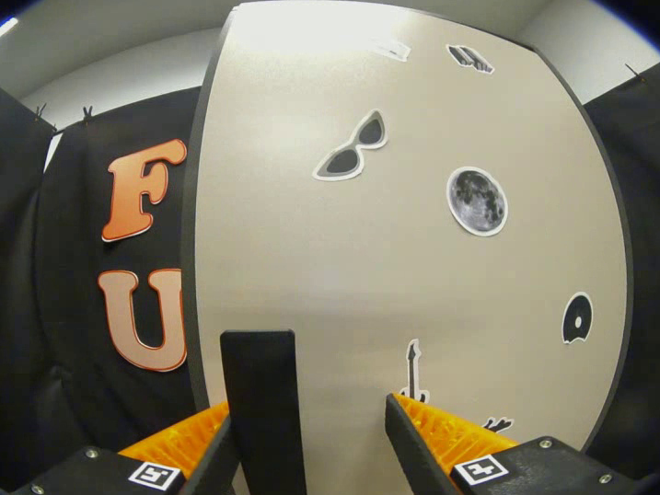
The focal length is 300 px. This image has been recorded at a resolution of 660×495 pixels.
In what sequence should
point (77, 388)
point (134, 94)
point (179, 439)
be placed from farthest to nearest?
point (134, 94)
point (77, 388)
point (179, 439)

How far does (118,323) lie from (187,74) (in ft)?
3.369

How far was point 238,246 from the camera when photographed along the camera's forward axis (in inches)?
6.00

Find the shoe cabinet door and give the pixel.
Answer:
[401, 282]

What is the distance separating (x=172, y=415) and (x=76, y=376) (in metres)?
0.400

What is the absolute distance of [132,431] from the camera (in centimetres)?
63.7

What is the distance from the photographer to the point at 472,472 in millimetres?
57

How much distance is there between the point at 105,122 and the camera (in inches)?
30.74

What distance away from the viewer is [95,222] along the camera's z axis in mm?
727

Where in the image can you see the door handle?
(265, 424)

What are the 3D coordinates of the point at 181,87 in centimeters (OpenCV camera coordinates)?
(-50.8, -66.8, 83.1)

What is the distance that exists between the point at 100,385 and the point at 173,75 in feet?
4.231

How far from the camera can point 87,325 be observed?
681 millimetres

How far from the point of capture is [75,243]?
2.345 ft

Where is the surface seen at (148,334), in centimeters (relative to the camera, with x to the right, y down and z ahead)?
(-50.3, 26.6, 69.4)

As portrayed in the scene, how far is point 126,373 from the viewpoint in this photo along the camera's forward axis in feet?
2.202

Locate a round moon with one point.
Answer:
(477, 201)

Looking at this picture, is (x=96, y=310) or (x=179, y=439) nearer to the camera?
(x=179, y=439)

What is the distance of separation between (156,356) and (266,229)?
77.8 cm

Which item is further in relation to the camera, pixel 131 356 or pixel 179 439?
pixel 131 356

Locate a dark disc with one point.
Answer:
[576, 318]

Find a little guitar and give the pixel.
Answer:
(412,373)
